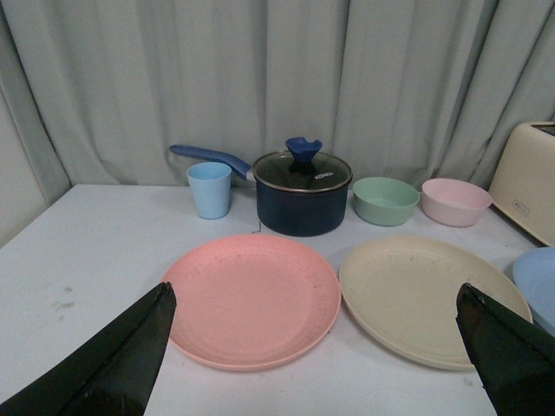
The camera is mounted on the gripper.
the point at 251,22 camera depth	54.0 centimeters
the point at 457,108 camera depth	62.7 centimeters
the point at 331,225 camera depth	58.7 centimeters
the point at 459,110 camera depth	63.0 centimeters
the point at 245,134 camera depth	64.0 centimeters
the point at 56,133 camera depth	63.7 centimeters
